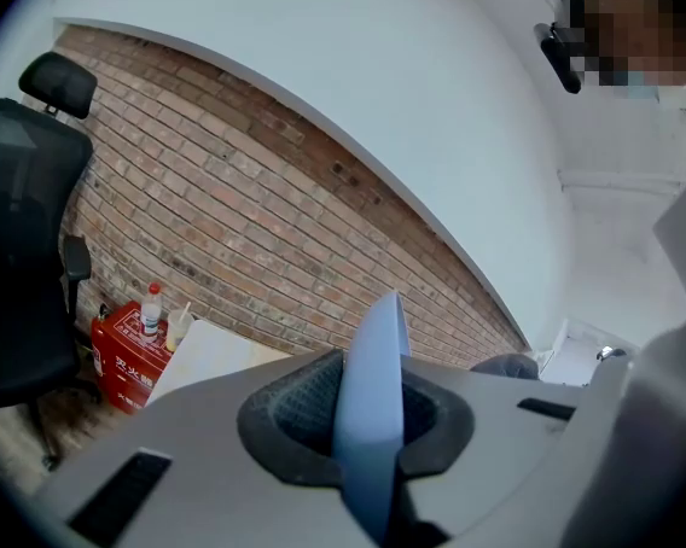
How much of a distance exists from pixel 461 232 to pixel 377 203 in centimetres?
37.4

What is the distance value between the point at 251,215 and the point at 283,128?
327 millimetres

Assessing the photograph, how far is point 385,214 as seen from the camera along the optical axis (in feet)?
2.31

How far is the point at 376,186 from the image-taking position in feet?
2.16

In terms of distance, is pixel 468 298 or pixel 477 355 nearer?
pixel 468 298

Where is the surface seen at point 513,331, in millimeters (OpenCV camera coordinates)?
(1788, 638, 1456)

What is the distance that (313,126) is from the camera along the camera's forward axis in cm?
53.3

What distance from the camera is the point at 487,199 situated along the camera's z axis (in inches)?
25.41

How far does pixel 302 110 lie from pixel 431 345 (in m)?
1.33

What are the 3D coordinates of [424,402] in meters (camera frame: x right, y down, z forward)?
(0.033, 0.053, 0.063)

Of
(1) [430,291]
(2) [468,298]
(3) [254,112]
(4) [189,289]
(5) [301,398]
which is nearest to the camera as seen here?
(5) [301,398]

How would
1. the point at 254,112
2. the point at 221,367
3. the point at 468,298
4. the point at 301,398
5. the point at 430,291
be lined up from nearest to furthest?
the point at 301,398
the point at 221,367
the point at 254,112
the point at 430,291
the point at 468,298

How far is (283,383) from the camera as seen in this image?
73 millimetres

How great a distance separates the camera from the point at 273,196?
0.57m

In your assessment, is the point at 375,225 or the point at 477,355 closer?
the point at 375,225

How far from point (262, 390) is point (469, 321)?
140.4cm

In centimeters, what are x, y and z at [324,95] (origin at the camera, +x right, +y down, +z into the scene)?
(-5.9, -51.2, 39.1)

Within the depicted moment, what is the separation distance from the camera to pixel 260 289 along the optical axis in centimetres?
65.4

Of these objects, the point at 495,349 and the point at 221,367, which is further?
the point at 495,349

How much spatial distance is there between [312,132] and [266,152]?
0.18 meters

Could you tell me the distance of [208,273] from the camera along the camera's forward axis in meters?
0.59

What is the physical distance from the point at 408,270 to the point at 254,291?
665 mm

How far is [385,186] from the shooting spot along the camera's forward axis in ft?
2.20
